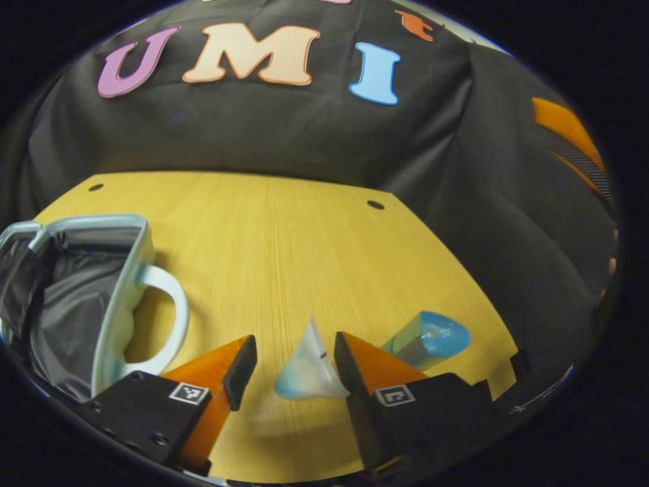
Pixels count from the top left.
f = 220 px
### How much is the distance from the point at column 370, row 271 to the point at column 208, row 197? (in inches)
Straight line: 14.9 in.

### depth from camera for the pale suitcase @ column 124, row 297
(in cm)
It's about 12.0 cm away.

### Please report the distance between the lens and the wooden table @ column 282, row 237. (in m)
Maybe 0.362 m.

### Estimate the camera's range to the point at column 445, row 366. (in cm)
About 21.2 cm from the camera.

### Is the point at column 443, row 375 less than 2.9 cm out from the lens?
Nope.

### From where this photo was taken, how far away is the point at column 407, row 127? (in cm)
The camera is 59.3 cm from the point at column 407, row 127.

